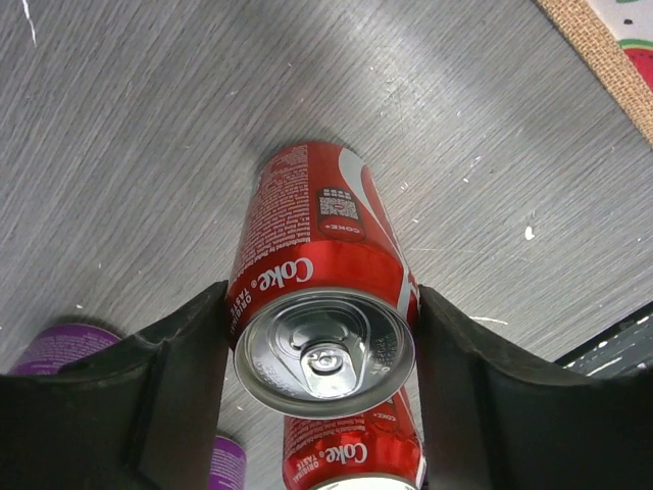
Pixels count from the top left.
which nearer pixel (648,354) or pixel (569,141):
pixel (569,141)
which nearer pixel (397,159) or pixel (298,394):
pixel (298,394)
which nearer pixel (406,42) or pixel (509,182):
pixel (406,42)
pixel (522,464) range from camera:
67 mm
3D dist pixel (522,464) to pixel (569,141):
192 mm
pixel (397,159) to pixel (648,354) dist:
262 mm
